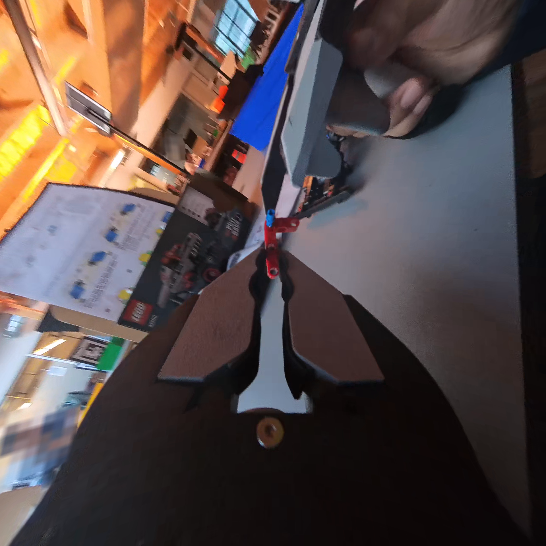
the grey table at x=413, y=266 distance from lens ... 14.9 cm
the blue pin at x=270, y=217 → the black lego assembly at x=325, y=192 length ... 12.0 cm
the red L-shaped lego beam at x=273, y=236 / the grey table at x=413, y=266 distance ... 9.3 cm
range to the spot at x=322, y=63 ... 10.7 cm
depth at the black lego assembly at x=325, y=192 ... 24.1 cm
